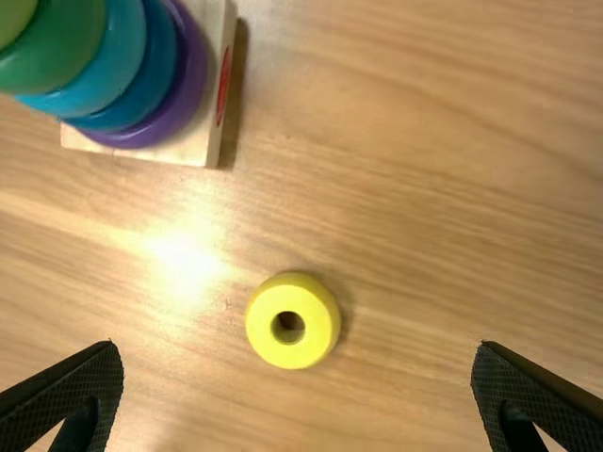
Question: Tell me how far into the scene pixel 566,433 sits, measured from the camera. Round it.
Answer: ~6 cm.

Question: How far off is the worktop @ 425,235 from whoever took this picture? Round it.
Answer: ~19 cm.

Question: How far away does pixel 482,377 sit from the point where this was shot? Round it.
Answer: ~9 cm.

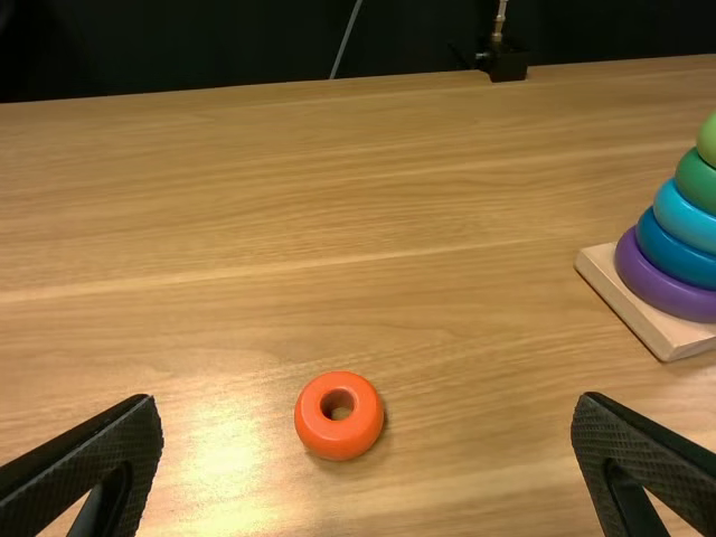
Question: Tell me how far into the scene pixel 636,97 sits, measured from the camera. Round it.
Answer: ~51 cm.

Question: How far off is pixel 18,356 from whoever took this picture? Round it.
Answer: ~26 cm.

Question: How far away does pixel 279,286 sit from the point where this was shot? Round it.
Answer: ~30 cm.

